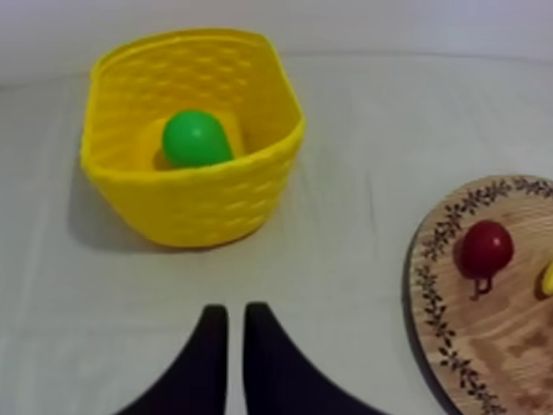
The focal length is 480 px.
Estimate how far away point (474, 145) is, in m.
0.538
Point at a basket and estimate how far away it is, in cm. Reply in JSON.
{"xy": [197, 205], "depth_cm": 40.2}
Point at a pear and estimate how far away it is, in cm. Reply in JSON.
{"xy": [194, 138], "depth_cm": 47.8}
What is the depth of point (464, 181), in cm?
50.2
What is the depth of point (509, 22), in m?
0.617
